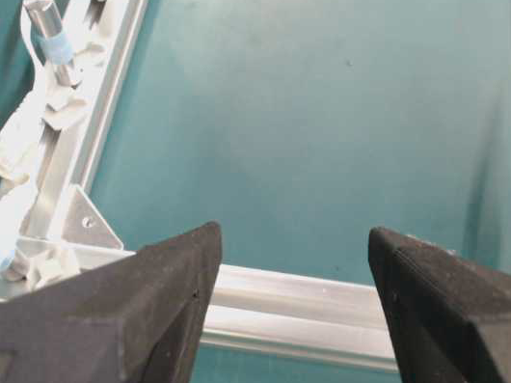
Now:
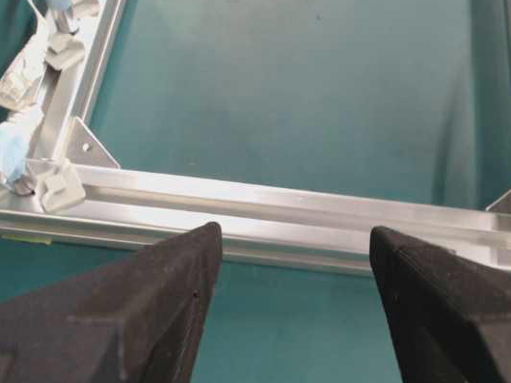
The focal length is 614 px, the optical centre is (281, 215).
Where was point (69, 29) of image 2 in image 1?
[71, 82]
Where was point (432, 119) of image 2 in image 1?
[472, 185]
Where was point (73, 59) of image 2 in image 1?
[74, 117]
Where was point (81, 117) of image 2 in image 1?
[81, 185]
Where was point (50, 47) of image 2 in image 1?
[49, 104]
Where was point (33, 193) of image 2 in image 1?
[24, 279]
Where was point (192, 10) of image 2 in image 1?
[208, 52]
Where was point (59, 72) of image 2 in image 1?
[58, 133]
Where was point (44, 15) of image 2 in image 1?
[43, 66]
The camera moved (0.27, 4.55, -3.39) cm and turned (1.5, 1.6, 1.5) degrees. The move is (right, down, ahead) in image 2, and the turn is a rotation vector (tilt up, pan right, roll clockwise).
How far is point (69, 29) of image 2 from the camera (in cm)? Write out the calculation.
Same point in image 1: (71, 82)
Lens distortion: small
With the camera's turn undone = (71, 82) rotated by (-1.5, -1.6, -1.5) degrees = (50, 103)
Shift in y = 103 - 29 = 74 px
Pixels from centre = 103 - 215 = -112 px
Depth = (focal length * move down - pixels from centre * move ahead) / shift = (614 * 4.55 - (-112) * (-3.39)) / 74 = (2793.7 - 379.68) / 74 = 2414.02 / 74 = 32.6 cm
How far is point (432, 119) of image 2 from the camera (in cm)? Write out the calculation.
Same point in image 1: (472, 185)
Lens distortion: small
With the camera's turn undone = (472, 185) rotated by (-1.5, -1.6, -1.5) degrees = (453, 197)
Shift in y = 197 - 119 = 78 px
Pixels from centre = 197 - 215 = -18 px
Depth = (focal length * move down - pixels from centre * move ahead) / shift = (614 * 4.55 - (-18) * (-3.39)) / 78 = (2793.7 - 61.02) / 78 = 2732.68 / 78 = 35.0 cm
